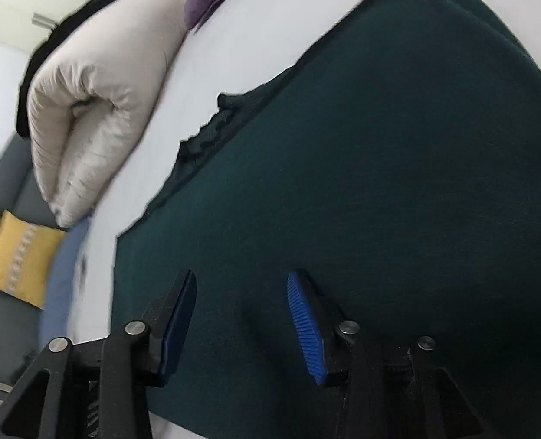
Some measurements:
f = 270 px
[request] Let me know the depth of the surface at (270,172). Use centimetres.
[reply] 16.7cm
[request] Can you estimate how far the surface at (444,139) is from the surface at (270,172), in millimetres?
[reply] 106mm
